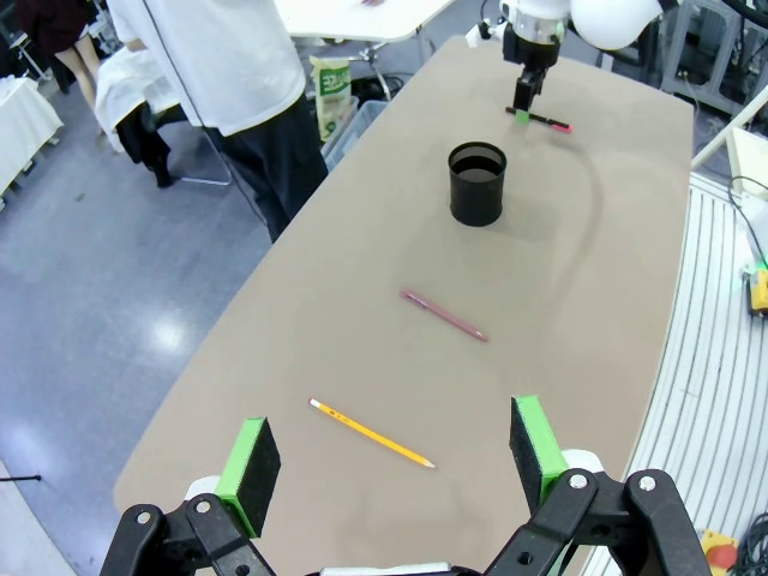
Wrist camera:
If you measured the pen holder with a tape, what would you get along its longest side?

12.7 cm

How wide is the pen holder where the fingers would close on it?

7.5 cm

